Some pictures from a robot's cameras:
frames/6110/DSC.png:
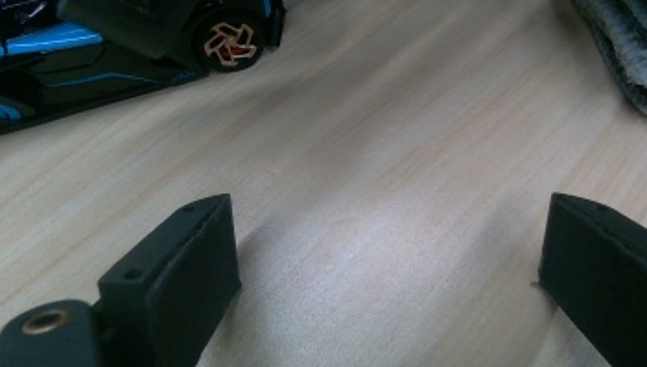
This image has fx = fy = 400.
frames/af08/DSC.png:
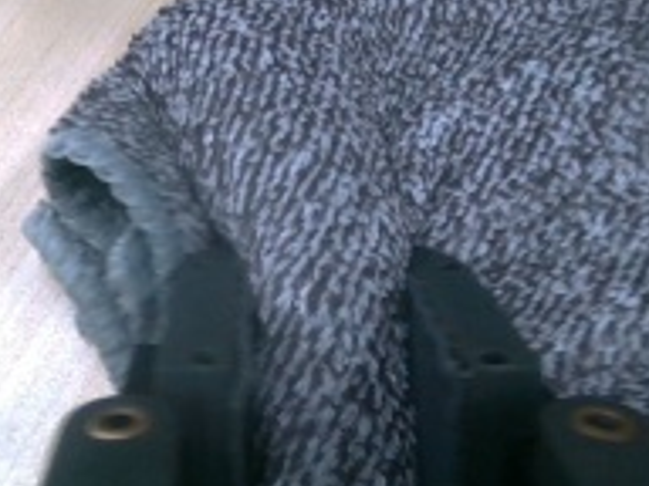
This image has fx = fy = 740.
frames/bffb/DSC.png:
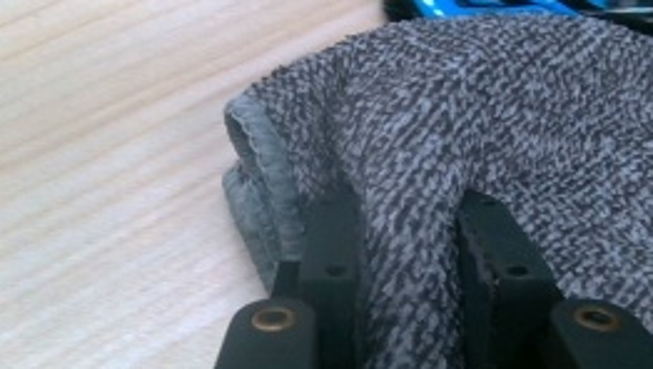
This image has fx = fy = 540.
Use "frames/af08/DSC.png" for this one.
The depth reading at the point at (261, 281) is 0.084 m.
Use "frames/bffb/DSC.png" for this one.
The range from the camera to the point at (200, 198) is 0.127 m.
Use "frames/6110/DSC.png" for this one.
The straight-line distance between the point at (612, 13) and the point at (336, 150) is 0.101 m.
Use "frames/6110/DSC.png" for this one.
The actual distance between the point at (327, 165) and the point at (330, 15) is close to 0.068 m.
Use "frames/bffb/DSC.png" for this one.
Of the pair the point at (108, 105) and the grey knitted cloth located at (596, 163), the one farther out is the point at (108, 105).
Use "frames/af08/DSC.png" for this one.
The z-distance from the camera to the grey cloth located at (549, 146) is 0.102 m.
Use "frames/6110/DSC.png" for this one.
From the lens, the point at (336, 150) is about 0.122 m away.
